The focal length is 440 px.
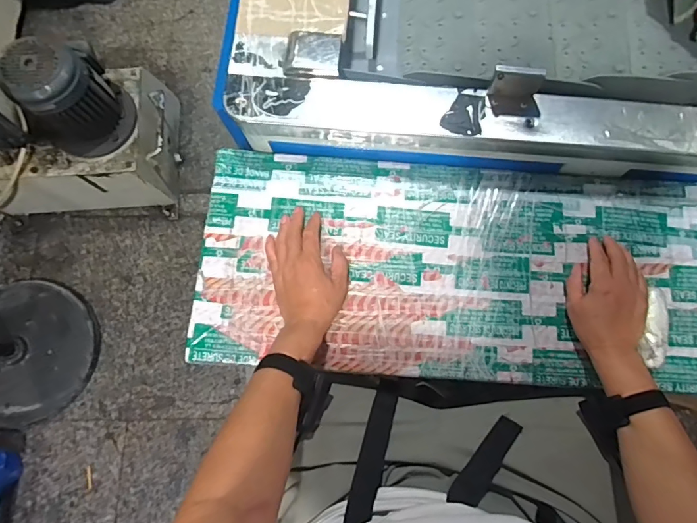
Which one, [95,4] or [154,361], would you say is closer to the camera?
[154,361]

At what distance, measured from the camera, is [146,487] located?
126.2 centimetres

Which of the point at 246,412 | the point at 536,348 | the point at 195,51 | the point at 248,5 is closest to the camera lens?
the point at 246,412

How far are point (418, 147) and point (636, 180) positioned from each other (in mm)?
347

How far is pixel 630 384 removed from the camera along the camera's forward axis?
49.5 cm

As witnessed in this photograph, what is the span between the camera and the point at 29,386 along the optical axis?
1.303 metres

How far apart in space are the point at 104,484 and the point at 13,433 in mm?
295

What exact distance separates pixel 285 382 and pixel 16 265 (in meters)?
1.295

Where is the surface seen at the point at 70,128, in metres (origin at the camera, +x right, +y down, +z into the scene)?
(-0.665, -0.321, 1.130)

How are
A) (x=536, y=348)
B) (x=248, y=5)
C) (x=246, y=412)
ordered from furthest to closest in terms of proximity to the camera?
(x=248, y=5) > (x=536, y=348) > (x=246, y=412)

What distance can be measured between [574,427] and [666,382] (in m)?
0.149

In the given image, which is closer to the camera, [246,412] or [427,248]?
[246,412]

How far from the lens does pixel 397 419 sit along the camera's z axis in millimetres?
584

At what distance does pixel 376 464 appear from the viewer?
1.823ft

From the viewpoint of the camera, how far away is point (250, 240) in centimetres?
65.5

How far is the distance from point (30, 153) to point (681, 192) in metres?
1.432

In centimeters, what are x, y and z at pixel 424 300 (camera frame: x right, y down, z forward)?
(11.1, 5.7, 62.1)

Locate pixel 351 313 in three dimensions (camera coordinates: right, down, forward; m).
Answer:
(0.007, 0.075, 0.625)

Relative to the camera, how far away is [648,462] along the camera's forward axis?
446mm

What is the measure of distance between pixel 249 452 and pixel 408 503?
0.200m

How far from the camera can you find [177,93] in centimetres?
149.9

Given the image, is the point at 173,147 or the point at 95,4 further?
the point at 95,4

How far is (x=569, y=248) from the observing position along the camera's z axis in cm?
62.2
